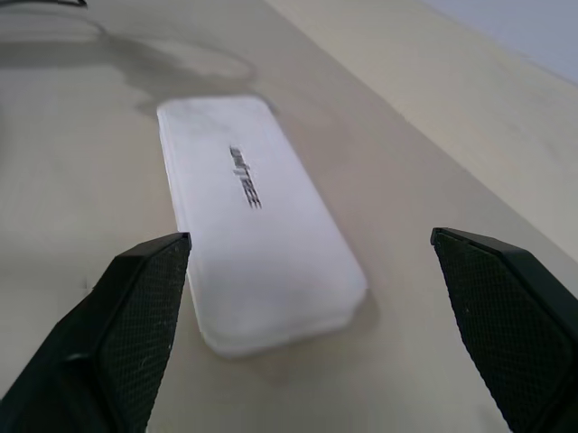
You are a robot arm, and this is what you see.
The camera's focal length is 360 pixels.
Prompt: Quick one: depth of the spot at pixel x=459, y=239 (centimeters)? Leave out the unit.
Response: 9.1

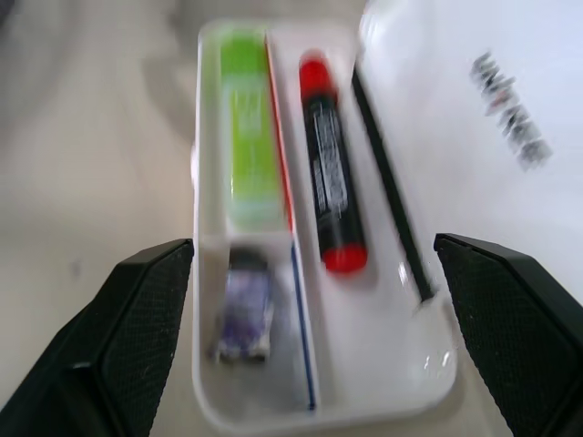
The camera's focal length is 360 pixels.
Prompt: Quick one: depth of the spot at pixel x=318, y=281 (centimeters)? Leave out the unit.
Response: 15.2

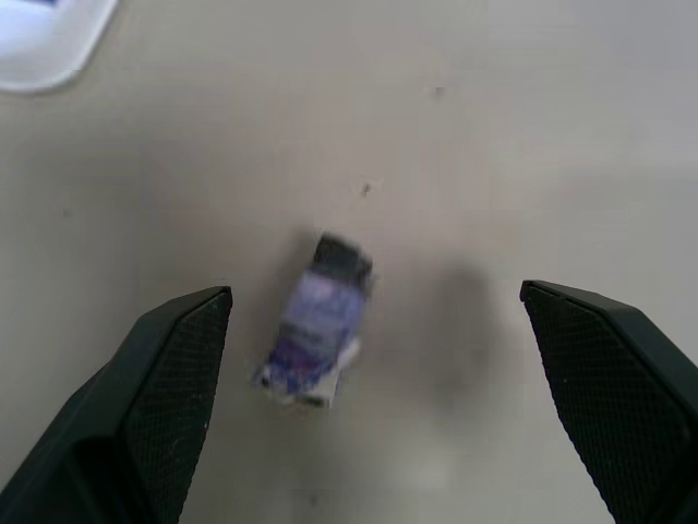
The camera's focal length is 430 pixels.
Prompt: Quick one: depth of the spot at pixel x=130, y=353 (centimeters)? Leave out the unit.
Response: 6.6

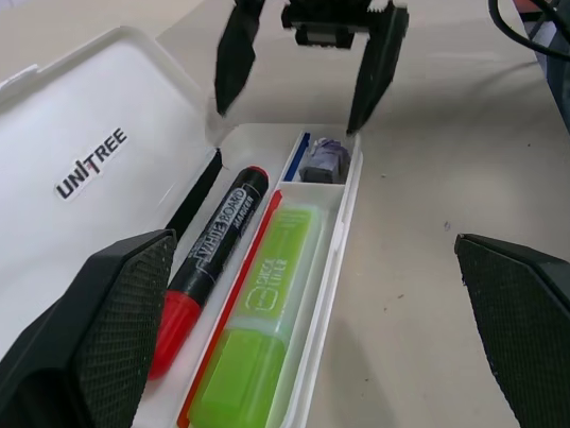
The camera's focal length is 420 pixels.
Prompt: Quick one: depth of the spot at pixel x=87, y=311 (centimeters)? Leave out the unit.
Response: 6.4

